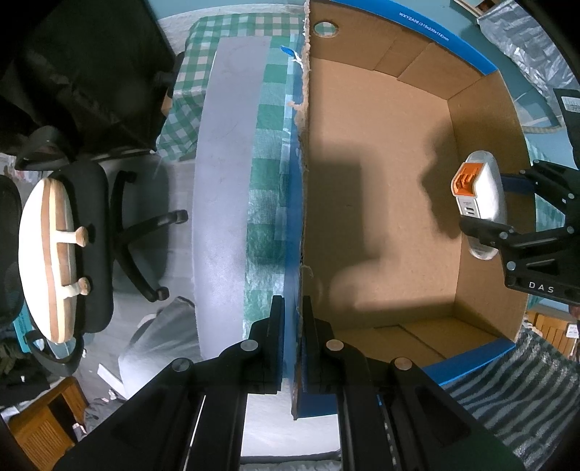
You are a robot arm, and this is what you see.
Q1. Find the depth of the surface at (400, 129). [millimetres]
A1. 202 millimetres

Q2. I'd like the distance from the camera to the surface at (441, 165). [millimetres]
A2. 209 millimetres

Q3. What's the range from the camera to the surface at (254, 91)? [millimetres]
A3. 186 millimetres

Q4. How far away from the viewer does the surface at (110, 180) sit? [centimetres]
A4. 84.3 centimetres

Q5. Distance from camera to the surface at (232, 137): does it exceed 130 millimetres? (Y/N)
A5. Y

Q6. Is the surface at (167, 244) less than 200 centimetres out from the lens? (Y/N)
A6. Y

